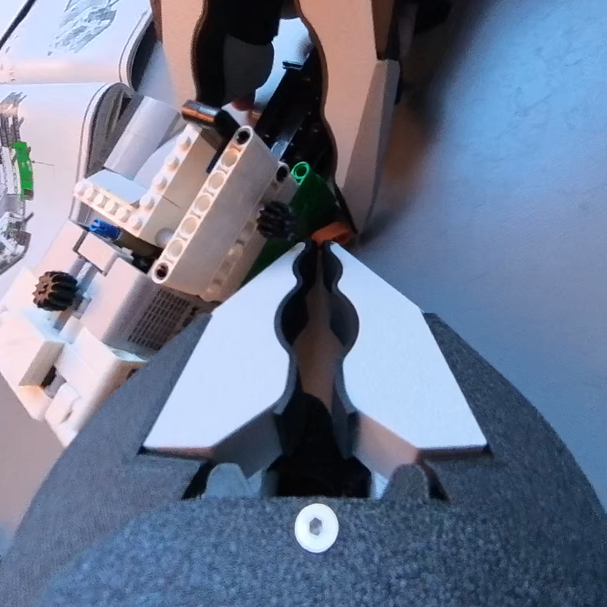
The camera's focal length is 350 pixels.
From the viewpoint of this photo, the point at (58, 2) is 31cm away.
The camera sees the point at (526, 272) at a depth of 12cm.
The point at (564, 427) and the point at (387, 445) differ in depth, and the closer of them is the point at (387, 445).
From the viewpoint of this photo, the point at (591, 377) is 11cm away.
